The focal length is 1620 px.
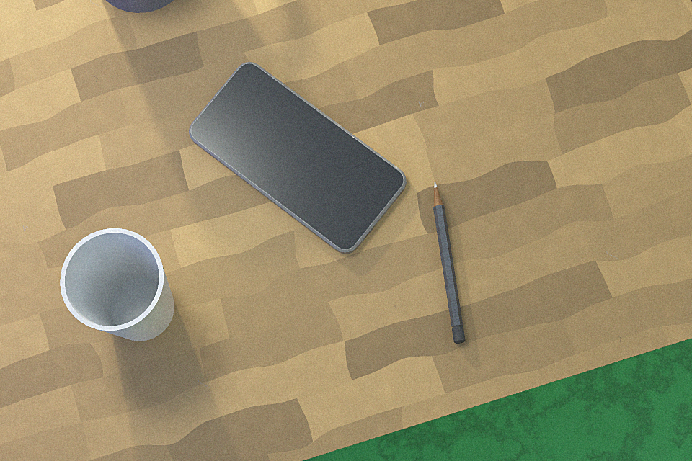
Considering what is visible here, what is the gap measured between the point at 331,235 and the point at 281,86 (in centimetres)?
11.8

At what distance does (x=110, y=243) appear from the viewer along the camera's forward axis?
42.75 inches

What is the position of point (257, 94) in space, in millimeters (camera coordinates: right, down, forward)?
(-64, -99, 1177)

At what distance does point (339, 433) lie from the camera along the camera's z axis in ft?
3.681

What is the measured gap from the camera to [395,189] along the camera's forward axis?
1.153 meters

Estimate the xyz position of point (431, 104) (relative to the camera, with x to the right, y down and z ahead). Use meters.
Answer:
(0.062, -0.091, 1.174)

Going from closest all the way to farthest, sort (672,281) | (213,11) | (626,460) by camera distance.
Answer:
(672,281), (213,11), (626,460)

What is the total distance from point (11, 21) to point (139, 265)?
227 mm

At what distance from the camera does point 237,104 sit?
3.860 ft

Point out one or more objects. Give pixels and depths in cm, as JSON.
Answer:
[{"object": "phone", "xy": [298, 157], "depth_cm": 116.4}]

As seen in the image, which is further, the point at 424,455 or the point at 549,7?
the point at 424,455

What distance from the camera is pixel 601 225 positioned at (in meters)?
1.144

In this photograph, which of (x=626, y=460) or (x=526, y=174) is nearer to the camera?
(x=526, y=174)

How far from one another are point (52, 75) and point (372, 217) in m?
0.264

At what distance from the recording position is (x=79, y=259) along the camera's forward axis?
1.078 metres

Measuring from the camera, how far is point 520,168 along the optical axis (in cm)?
115.8

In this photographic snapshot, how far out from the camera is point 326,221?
1.151 metres

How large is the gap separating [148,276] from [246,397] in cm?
11.1
